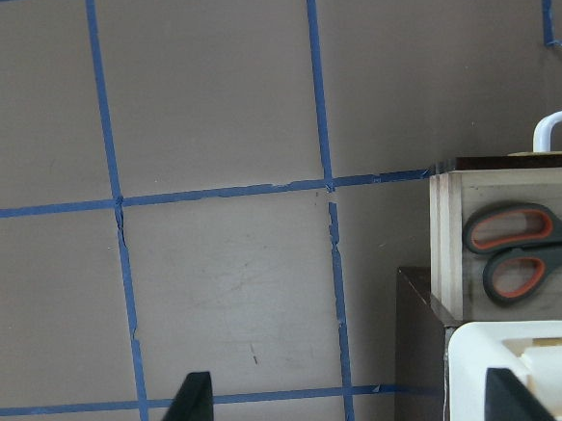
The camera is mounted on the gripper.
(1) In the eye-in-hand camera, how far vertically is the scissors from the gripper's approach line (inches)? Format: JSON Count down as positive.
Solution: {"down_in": -0.8}
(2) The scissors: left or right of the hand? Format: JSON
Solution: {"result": "right"}
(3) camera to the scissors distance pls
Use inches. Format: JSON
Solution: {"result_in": 14.1}
